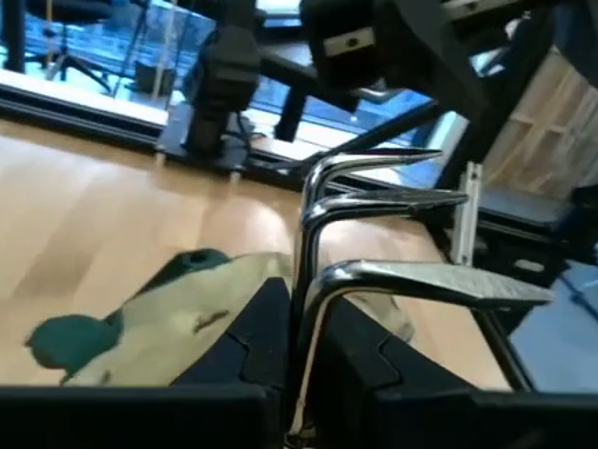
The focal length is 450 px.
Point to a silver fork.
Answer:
(426, 282)

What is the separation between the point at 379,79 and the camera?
0.271 meters

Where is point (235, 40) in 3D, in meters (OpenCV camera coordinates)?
(-0.079, -0.227, 0.544)

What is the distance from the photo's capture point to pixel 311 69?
1.037 metres

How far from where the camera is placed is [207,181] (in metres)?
0.612

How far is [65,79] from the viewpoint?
103.78 inches

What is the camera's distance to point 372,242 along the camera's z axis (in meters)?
0.620

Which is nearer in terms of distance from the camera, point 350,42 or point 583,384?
point 350,42

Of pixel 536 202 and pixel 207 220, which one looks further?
pixel 536 202

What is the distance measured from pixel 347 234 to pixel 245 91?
231 millimetres

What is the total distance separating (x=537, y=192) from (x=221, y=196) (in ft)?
11.561

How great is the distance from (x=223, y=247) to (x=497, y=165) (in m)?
3.401

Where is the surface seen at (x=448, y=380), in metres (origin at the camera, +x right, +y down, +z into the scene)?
(0.020, 0.021, 0.063)

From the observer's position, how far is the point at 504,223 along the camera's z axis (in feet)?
2.512

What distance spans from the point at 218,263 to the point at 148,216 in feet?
0.956

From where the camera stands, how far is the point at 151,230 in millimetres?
484

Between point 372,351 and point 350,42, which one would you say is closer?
point 372,351

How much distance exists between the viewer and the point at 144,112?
0.698m
